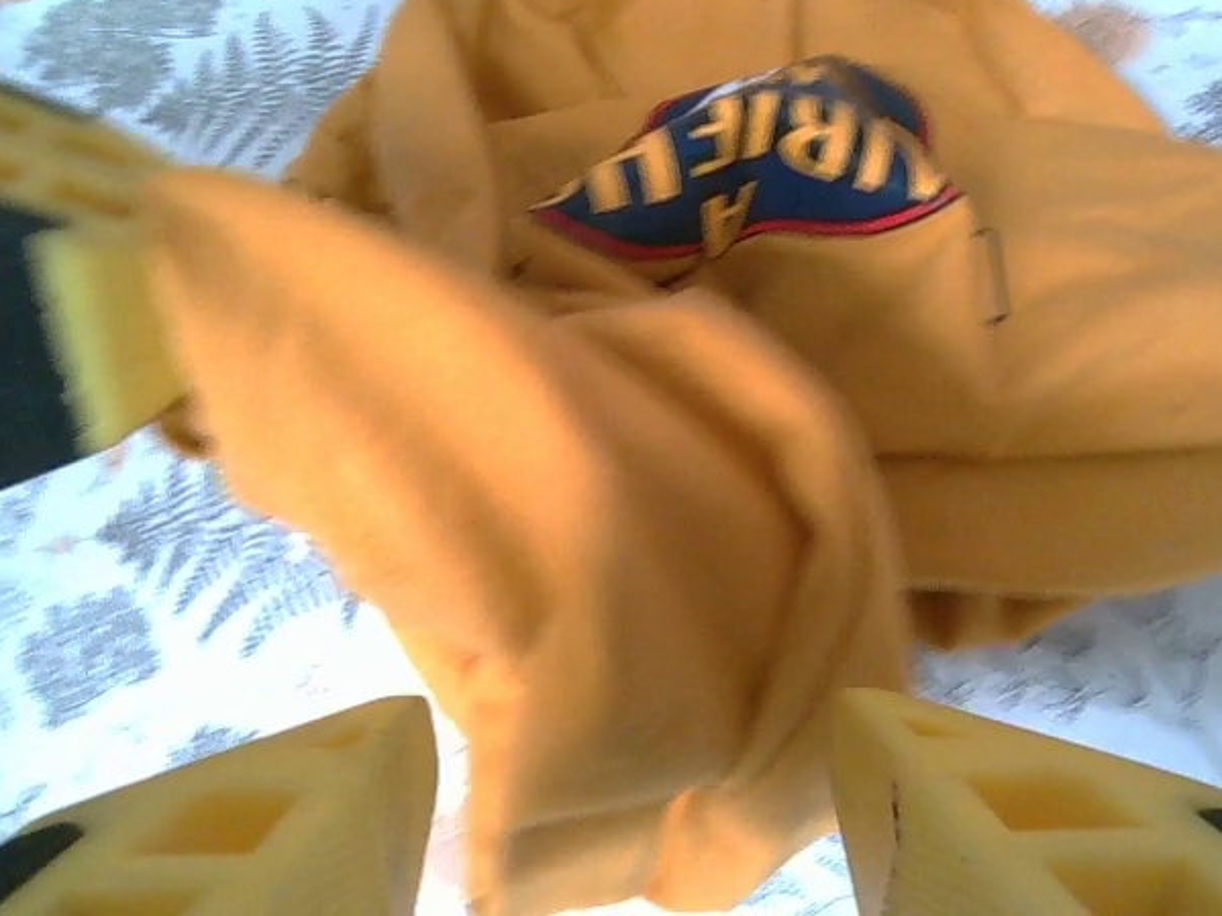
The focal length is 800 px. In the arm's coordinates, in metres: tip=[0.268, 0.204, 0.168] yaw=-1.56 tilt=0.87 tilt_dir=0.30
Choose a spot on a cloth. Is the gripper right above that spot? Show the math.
Cloth: at (629, 476)
Spot straight below the gripper: (689, 732)
Offset right in the image: about -0.003 m
Offset up in the image: about 0.034 m
Image right, in the arm's axes = (cos(yaw), sin(yaw)) = (cos(-1.56), sin(-1.56)) = (0.011, -1.000)
Image up, in the arm's axes = (-sin(yaw), cos(yaw)) = (1.000, 0.011)
Move = offset right * image right + offset up * image up = -0.003 * (0.011, -1.000) + 0.034 * (1.000, 0.011) = (0.034, 0.003) m
Target = tip + move = (0.268, 0.204) + (0.034, 0.003) = (0.302, 0.207) m
Length of the move = sqrt(0.034^2 + 0.003^2) = 0.034 m
Lined up (within 0.02 m)? 0.034 >= 0.02, so no
